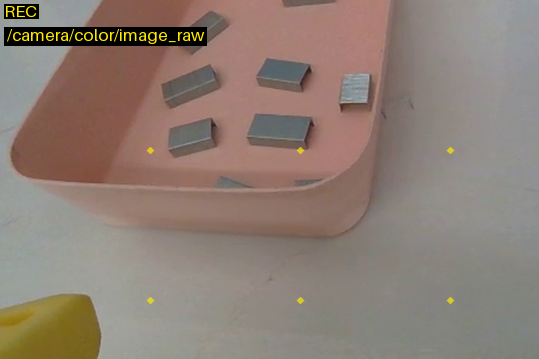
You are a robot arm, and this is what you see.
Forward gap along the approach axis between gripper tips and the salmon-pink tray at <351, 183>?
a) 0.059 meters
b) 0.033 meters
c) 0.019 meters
a
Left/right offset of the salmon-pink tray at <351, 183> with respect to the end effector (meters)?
Right 0.003 meters
